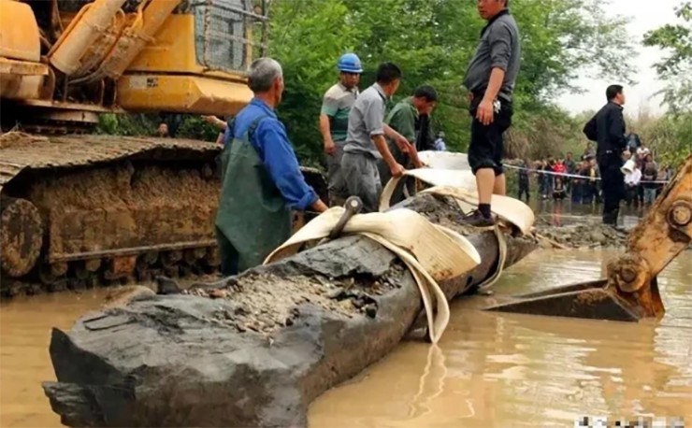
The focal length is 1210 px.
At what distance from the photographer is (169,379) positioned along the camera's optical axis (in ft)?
12.9

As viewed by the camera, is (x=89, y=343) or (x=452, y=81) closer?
(x=89, y=343)

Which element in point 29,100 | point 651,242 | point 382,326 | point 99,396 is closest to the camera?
point 99,396

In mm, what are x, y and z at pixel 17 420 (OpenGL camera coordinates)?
(-1234, -774, -4535)

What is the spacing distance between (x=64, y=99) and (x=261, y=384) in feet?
20.6

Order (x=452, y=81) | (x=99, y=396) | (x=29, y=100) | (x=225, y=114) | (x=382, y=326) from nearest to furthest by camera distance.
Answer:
(x=99, y=396)
(x=382, y=326)
(x=29, y=100)
(x=225, y=114)
(x=452, y=81)

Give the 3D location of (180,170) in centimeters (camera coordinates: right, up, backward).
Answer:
(-149, 39, -1088)

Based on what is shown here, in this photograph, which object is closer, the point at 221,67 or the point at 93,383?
the point at 93,383

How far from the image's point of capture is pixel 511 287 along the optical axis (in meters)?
9.53

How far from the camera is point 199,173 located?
11.1m

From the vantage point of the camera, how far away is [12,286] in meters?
8.58

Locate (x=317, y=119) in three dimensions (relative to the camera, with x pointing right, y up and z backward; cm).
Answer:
(-50, 166, -2106)

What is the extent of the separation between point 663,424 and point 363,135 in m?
5.24

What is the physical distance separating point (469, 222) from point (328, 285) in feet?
9.66

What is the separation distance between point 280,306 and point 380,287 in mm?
1073

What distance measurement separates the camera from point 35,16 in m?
9.84

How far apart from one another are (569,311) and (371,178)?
8.58 ft

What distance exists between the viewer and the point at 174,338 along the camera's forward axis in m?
4.16

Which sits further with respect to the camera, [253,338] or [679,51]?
[679,51]

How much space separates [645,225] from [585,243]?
6.97 meters

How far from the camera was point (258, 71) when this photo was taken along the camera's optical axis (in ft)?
21.5

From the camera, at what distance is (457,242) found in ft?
22.3

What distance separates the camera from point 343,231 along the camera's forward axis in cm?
637
